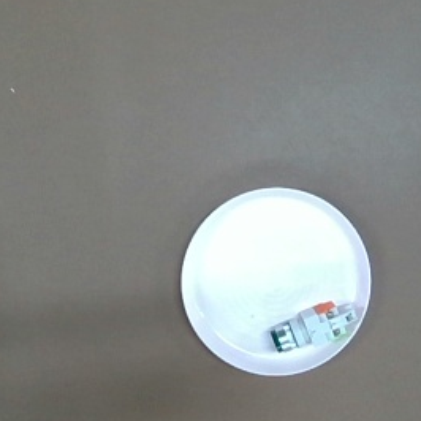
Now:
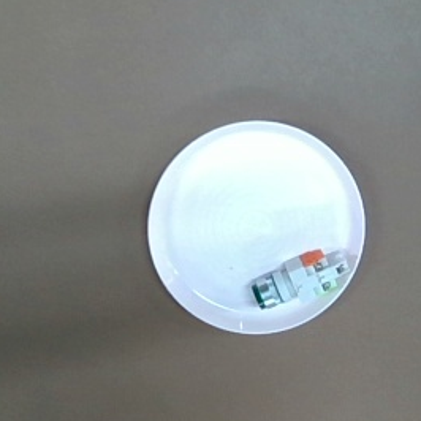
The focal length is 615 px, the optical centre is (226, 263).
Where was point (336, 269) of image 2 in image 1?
[345, 318]
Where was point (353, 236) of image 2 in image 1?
[360, 291]
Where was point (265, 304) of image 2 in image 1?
[282, 348]
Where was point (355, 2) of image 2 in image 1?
[363, 94]
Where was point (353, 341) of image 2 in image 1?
[360, 386]
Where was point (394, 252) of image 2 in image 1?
[397, 306]
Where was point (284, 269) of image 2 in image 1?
[299, 318]
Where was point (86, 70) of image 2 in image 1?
[136, 142]
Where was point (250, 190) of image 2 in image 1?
[271, 247]
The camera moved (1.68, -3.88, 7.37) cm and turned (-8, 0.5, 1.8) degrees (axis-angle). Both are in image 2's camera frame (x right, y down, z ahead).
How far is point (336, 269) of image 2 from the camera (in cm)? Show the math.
Same point in image 1: (345, 318)
Lens distortion: small
Without the rotation = (345, 318) rotated by (8, -0.5, -1.8) degrees = (339, 228)
Parallax in y = 228 - 269 = -41 px
Pixels from centre = 228 - 263 = -35 px
Depth = (focal length * move down - pixels from centre * move ahead) / parallax = (615 * (-3.88) - (-35) * 7.37) / (-41) = (-2386.2 - (-257.95)) / (-41) = -2128.25 / (-41) = 51.9 cm
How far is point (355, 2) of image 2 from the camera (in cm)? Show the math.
Same point in image 1: (363, 94)
Lens distortion: small
Without the rotation = (363, 94) rotated by (8, -0.5, -1.8) degrees = (357, -7)
Parallax in y = -7 - 2 = -9 px, too small to triangulate
Depth by eye: about 49.0 cm
